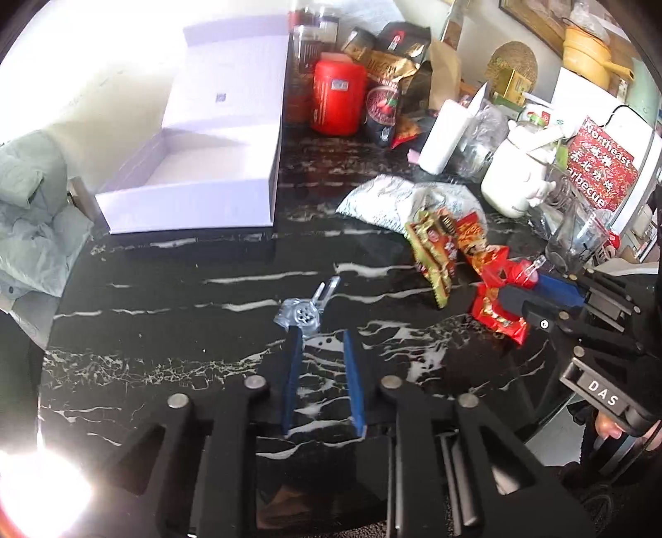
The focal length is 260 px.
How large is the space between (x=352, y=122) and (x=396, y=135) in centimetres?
9.0

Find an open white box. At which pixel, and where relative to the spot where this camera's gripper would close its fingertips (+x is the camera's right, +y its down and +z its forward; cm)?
[198,165], offset (-20.0, -19.5, 22.1)

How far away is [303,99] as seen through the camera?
1.440ft

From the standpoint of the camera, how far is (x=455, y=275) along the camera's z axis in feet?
0.832

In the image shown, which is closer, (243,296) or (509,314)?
(509,314)

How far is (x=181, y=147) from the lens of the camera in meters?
0.372

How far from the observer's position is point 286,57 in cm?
37.1

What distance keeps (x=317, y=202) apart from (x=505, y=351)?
0.907 ft

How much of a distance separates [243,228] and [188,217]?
6.6cm

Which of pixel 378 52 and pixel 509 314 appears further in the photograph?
pixel 378 52

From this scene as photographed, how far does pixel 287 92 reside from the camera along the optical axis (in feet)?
1.399

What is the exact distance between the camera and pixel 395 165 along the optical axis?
0.408 meters

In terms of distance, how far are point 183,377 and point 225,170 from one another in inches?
11.64

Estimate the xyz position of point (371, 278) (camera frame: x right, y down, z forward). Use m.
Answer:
(0.046, 0.012, 0.240)

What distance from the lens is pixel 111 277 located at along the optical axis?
8.16 inches

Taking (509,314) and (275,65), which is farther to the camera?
(275,65)

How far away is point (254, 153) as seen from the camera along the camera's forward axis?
0.383 metres

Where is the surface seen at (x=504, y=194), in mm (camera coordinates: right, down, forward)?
(292, -114, 320)

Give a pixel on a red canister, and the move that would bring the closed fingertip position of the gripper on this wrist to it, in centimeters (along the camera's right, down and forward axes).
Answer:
[337,95], offset (2.8, -34.9, 26.5)
